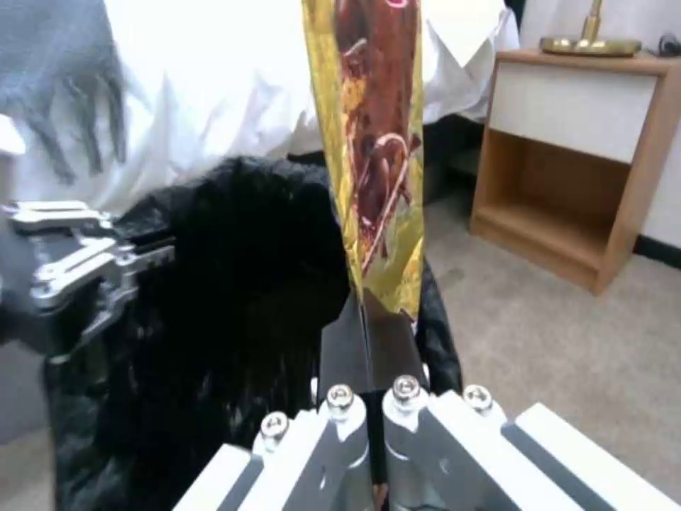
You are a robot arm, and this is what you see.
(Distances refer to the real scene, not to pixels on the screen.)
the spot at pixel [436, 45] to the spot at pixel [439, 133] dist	0.24 meters
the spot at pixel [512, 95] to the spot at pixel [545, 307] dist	0.45 meters
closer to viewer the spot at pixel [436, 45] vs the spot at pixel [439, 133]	The spot at pixel [436, 45]
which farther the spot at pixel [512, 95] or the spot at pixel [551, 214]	The spot at pixel [551, 214]
